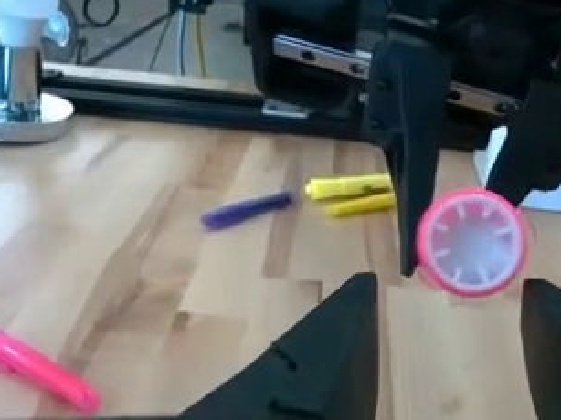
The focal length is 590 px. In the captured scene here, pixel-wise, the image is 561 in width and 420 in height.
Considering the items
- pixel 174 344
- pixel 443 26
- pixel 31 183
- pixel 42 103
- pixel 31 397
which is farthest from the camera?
pixel 42 103

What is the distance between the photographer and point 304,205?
506 millimetres

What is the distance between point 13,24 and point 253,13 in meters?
0.417

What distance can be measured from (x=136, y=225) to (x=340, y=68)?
0.898 feet

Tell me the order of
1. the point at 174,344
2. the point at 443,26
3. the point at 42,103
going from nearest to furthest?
the point at 443,26 → the point at 174,344 → the point at 42,103

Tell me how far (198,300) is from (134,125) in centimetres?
30.9

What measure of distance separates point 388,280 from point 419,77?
233 mm

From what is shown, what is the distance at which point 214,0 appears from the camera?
103.6 cm

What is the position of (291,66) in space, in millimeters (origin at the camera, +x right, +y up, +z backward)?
(5, 60, -249)

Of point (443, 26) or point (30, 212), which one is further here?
point (30, 212)

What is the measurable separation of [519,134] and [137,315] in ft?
0.857

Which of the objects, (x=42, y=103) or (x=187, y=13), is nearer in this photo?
(x=42, y=103)

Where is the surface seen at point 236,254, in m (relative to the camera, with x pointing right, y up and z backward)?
(-0.029, -0.032, -0.437)

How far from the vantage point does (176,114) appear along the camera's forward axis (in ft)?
2.167

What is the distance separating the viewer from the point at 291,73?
0.252 metres

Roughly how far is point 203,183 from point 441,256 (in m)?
0.449

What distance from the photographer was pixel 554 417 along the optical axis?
0.082 m

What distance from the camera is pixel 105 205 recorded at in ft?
1.623

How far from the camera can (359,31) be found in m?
0.258

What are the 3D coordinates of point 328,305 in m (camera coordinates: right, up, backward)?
(0.008, -0.015, -0.091)

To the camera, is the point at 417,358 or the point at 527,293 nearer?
the point at 527,293

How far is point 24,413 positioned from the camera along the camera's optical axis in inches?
12.15

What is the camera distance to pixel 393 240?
462mm
